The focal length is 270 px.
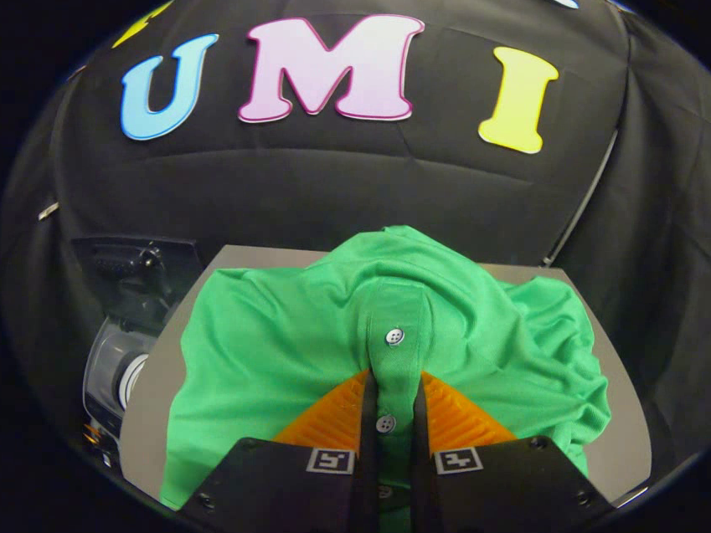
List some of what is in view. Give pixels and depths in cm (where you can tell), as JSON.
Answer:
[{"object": "thin pole", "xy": [586, 200], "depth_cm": 51.9}, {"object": "grey table", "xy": [149, 392]}, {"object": "washing machine", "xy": [121, 333]}, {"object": "green polo shirt", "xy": [291, 333], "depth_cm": 15.9}]

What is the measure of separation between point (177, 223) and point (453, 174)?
2.342ft

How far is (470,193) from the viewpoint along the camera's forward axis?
0.56 m

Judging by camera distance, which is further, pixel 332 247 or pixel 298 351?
pixel 332 247

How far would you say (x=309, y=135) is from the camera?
498 millimetres

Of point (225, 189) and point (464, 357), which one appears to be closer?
point (464, 357)

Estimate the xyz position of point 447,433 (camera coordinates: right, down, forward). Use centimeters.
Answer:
(3.1, 7.1, 7.9)

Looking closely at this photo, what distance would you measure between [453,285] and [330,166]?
0.47 metres

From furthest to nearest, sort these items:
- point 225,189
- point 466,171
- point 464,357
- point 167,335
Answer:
point 225,189 > point 466,171 > point 167,335 > point 464,357

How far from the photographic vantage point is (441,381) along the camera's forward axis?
12.2cm

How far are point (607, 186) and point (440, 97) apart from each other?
1.634 ft

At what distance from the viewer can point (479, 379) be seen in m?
0.13

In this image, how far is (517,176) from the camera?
517 millimetres

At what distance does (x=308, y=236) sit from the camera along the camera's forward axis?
0.66 meters

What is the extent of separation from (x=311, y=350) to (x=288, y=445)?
83 millimetres

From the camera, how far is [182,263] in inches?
11.99

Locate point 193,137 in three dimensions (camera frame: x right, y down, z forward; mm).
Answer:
(-389, -333, 481)

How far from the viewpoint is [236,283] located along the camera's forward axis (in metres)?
0.19
